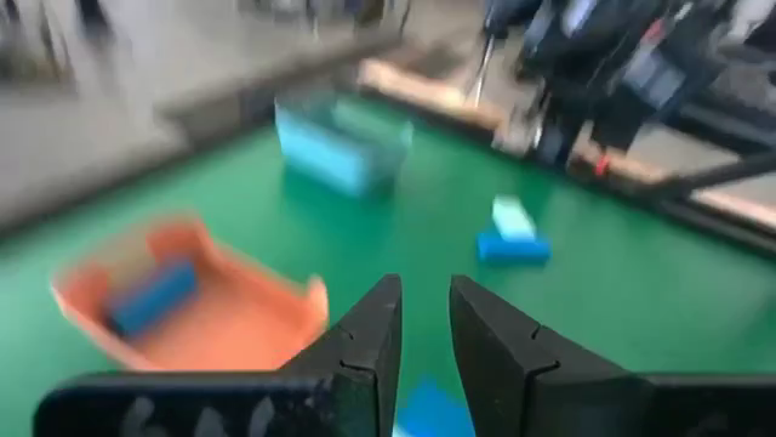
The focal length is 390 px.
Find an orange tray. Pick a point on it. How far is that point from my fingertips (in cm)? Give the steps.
Where the fingertips would meet: at (427, 291), depth: about 11.0 cm
Orange tray: at (249, 319), depth: about 30.1 cm
Forward = object depth - fingertip depth = 30.1 - 11.0 = 19.1 cm
Right of the fingertips: about -11.9 cm
Down from the fingertips: about 5.6 cm
Straight-line distance = sqrt(forward^2 + right^2 + down^2) = sqrt(19.1^2 + (-11.9)^2 + 5.6^2) = 23.2 cm
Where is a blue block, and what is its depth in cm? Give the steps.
Position in the image: (138, 310)
Edges: (145, 284), (164, 314)
Apparent size = sqrt((164 - 145)^2 + (314 - 284)^2) = 36 px
True size: about 2.5 cm
Distance = focal length * true size / apparent size = 390 * 2.5 / 36 = 27.1 cm
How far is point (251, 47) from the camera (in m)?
3.19
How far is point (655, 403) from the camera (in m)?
0.04
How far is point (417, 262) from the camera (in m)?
0.39
